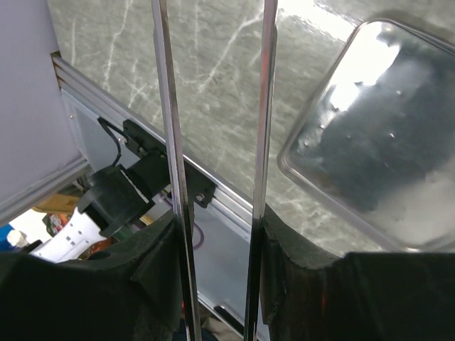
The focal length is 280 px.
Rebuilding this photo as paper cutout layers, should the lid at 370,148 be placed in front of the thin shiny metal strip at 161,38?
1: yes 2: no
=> 2: no
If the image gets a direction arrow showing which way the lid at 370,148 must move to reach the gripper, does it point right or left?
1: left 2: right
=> 1: left
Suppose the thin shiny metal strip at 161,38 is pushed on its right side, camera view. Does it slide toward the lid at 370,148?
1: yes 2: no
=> 2: no
